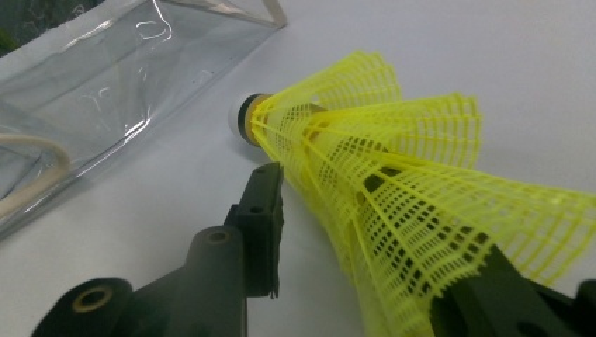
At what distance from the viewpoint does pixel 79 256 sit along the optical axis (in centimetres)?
14.1

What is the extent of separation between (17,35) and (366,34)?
1.305 ft

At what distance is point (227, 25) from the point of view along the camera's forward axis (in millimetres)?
256

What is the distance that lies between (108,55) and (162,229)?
0.21 metres

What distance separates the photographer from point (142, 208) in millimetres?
152

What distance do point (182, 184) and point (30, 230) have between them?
83 mm

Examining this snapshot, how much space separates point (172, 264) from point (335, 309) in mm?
68

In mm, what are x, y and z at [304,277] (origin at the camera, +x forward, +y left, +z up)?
(115, -3, -41)

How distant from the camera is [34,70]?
279 millimetres

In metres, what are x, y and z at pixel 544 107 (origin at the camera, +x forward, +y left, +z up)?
(0.140, -0.115, 0.029)

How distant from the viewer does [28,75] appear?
0.28 meters

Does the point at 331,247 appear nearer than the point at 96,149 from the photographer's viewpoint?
Yes

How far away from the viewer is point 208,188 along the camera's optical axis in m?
0.15

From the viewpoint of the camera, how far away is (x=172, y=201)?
0.495ft

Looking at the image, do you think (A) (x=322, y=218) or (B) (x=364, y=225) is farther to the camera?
(A) (x=322, y=218)

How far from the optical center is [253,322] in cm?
10.9

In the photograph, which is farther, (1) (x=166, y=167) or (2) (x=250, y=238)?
(1) (x=166, y=167)

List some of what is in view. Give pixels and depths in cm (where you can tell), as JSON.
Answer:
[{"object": "bag", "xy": [106, 63], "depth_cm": 25.9}, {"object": "shuttlecock", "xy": [394, 174]}]
